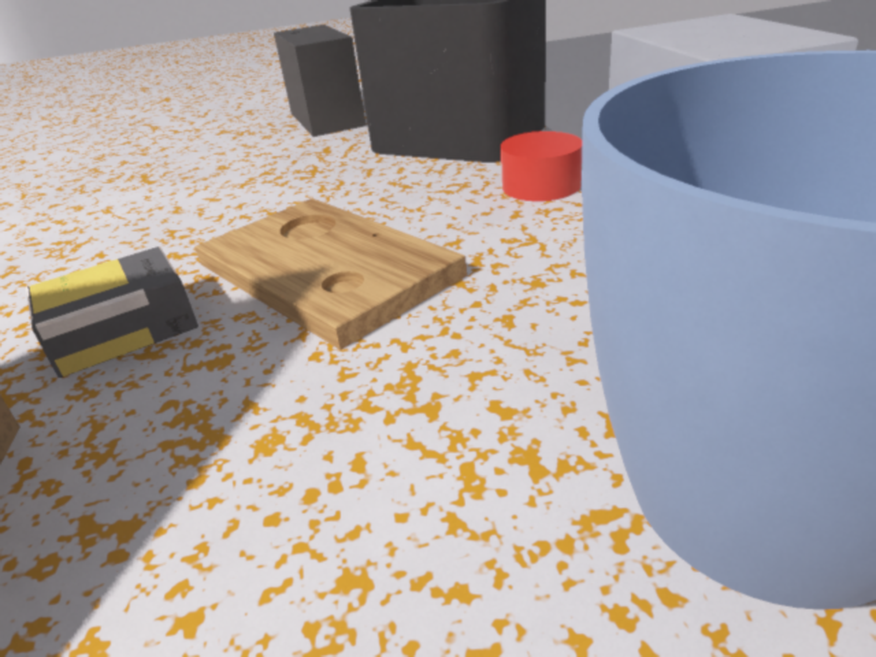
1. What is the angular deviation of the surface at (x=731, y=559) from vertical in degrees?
16
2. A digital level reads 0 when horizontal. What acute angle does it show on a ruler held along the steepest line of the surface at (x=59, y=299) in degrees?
0
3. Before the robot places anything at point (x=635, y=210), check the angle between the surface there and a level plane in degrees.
89
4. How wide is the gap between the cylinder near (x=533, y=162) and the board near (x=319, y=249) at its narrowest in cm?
7
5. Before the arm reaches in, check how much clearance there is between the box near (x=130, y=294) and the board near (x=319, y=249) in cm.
2
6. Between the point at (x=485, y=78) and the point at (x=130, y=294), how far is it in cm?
22
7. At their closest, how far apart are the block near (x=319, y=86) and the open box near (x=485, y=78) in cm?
3
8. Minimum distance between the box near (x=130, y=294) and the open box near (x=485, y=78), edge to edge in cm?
18
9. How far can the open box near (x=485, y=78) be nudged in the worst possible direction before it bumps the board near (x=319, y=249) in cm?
9
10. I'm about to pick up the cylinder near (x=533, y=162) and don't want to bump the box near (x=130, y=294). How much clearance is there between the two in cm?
17
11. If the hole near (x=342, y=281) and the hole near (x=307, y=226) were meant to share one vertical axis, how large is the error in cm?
6
